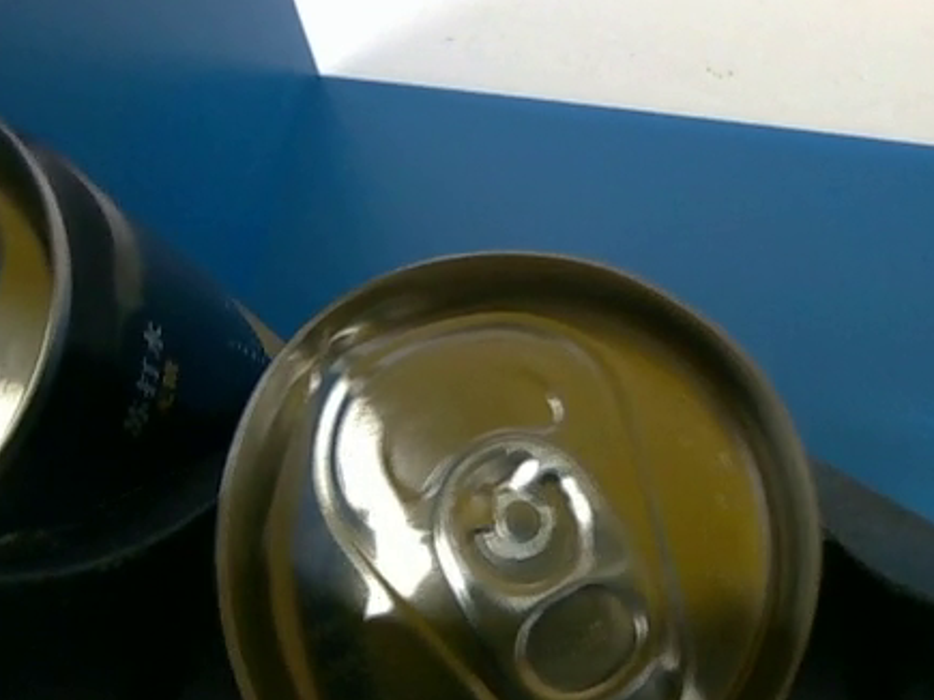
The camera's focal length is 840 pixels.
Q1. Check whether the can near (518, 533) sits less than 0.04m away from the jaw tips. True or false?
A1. false

